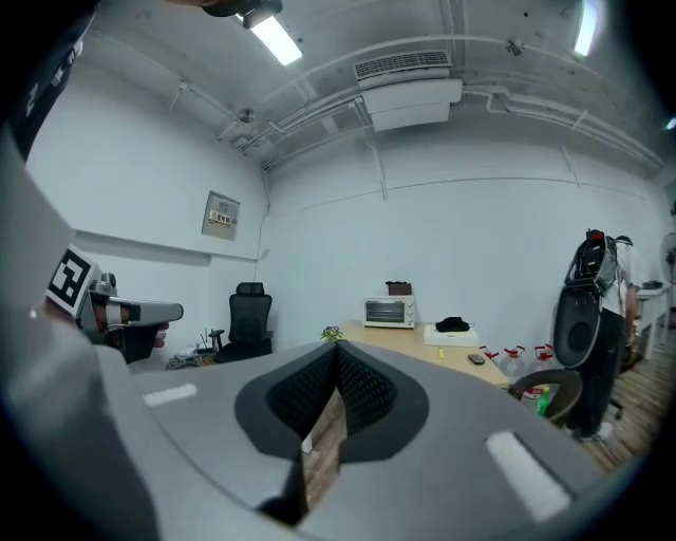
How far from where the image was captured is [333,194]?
1.867 metres

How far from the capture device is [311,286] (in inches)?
73.04

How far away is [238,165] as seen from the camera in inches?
72.17

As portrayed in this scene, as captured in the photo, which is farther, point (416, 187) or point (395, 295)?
point (416, 187)

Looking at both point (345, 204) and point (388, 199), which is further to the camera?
point (345, 204)

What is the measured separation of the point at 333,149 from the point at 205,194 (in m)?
1.756

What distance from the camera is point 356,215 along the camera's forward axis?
172.0 cm

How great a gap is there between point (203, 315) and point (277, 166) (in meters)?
2.434

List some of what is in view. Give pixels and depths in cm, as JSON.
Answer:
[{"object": "table", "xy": [449, 352], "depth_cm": 68.4}]

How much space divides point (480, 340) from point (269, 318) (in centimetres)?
247.4

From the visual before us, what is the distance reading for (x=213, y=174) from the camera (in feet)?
5.044

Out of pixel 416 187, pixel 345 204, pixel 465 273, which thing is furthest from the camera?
pixel 345 204

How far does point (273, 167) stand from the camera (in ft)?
7.563

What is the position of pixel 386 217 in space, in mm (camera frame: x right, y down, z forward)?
(496, -495, 1586)

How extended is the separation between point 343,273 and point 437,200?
1235 millimetres

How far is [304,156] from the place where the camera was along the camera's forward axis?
213.9 cm

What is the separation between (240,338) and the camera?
1.531 metres

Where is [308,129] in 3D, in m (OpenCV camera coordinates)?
(-0.421, -1.942, 1.869)
